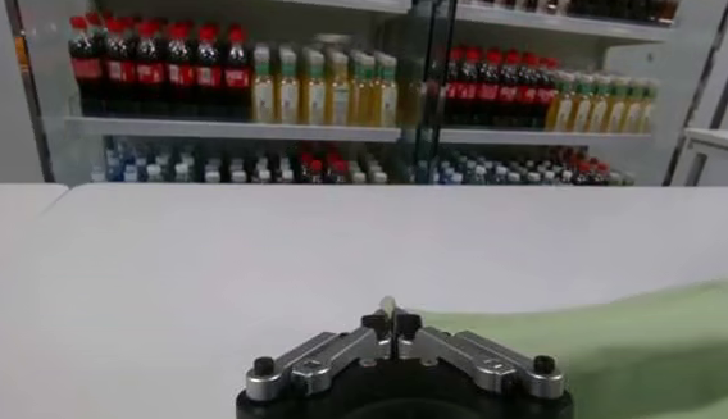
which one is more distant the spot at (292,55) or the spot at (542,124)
The spot at (542,124).
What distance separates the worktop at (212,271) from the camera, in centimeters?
Approx. 36.1 centimetres.
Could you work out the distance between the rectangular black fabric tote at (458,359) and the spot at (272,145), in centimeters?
No rectangular black fabric tote visible.
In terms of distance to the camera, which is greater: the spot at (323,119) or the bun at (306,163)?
No bun in this image.
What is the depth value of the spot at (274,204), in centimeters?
Approx. 49.2 centimetres.
